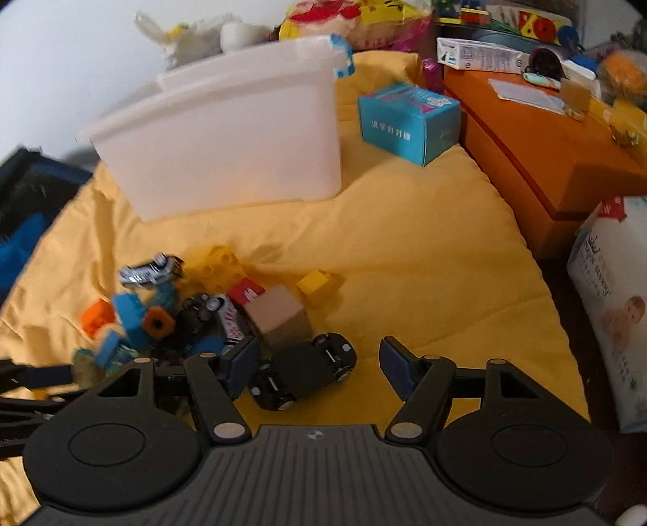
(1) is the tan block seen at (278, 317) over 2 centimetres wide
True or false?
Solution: True
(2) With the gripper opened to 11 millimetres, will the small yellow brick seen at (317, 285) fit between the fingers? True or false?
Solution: False
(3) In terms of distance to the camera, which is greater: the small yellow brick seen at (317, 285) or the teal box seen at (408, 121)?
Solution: The teal box
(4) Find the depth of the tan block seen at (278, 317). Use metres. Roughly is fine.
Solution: 0.17 metres
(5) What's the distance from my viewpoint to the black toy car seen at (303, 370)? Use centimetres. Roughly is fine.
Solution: 16 centimetres
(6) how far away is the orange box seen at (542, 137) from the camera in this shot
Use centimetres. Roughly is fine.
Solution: 18 centimetres
